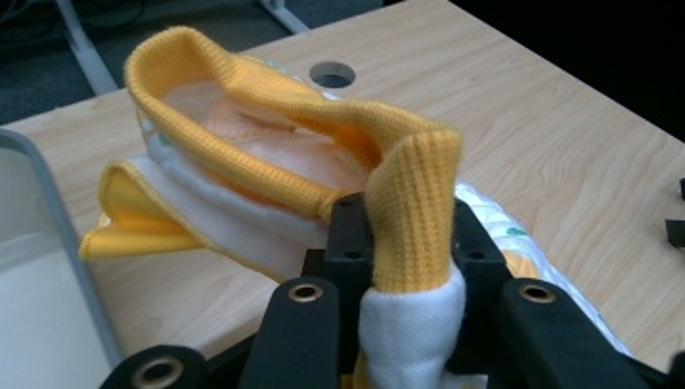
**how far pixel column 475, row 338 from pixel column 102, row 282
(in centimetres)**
~27.2 centimetres

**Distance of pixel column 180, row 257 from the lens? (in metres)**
Depth: 0.294 metres.

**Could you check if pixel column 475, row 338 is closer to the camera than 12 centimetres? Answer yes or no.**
Yes

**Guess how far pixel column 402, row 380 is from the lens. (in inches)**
Estimated at 2.9 inches.

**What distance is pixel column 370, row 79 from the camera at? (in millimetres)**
That's 448 millimetres.

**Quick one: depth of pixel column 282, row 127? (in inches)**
Pixel column 282, row 127 sits about 5.5 inches away.

